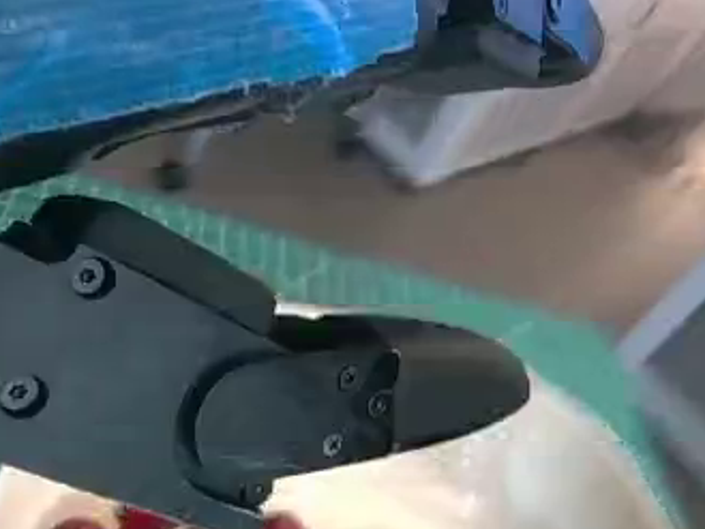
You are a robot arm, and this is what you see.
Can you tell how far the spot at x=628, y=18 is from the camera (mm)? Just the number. 2067
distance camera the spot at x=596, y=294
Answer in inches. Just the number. 86.2
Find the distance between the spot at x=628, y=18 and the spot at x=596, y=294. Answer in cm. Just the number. 72.0
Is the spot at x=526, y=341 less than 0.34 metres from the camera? No.
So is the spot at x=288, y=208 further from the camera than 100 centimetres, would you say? Yes.
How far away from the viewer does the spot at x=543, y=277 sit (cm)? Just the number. 212.8
